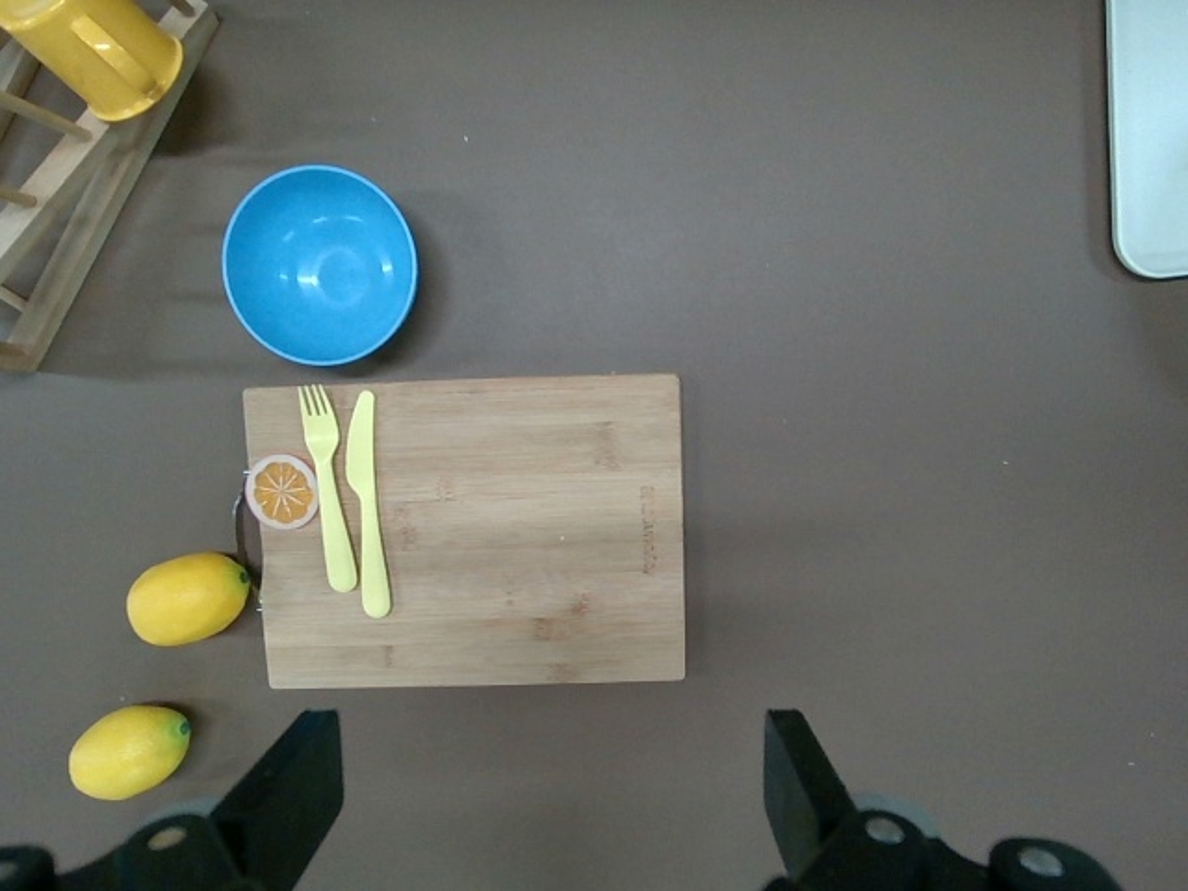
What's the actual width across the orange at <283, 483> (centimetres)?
5.4
